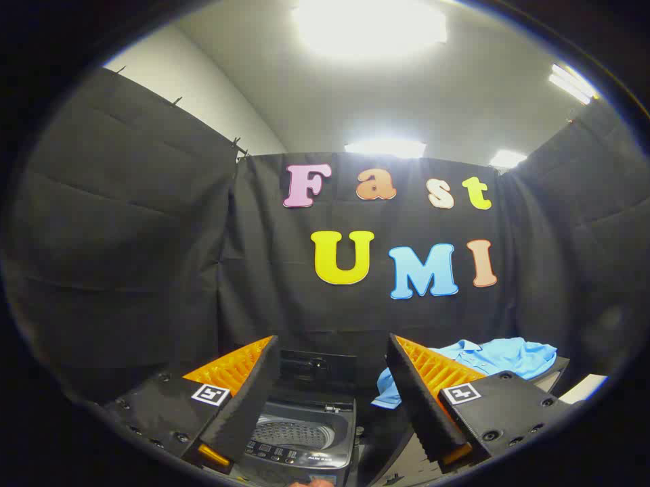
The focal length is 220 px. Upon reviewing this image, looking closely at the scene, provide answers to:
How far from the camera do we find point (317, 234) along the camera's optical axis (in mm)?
1176

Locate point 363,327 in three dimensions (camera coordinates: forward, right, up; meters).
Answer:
(0.990, 0.185, -0.463)

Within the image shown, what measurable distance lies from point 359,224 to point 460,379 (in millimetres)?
1141

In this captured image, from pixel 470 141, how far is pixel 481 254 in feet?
7.842

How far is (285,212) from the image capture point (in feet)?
3.931

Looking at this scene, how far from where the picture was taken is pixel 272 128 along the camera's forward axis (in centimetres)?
246.8

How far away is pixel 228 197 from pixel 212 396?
1294 mm

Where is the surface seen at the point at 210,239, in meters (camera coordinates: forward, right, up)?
(0.992, -0.566, 0.026)

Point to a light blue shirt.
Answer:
[494, 358]

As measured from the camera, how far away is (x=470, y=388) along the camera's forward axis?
5.4 cm

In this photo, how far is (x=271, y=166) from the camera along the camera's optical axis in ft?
4.361

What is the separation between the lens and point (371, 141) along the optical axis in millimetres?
2688

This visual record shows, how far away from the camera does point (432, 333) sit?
3.050 ft

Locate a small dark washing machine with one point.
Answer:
(305, 446)

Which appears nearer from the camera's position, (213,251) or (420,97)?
(213,251)

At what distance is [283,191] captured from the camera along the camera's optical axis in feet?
4.116

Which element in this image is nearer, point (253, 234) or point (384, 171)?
point (253, 234)

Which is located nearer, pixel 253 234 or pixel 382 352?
pixel 382 352

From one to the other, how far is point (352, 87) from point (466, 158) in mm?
2130
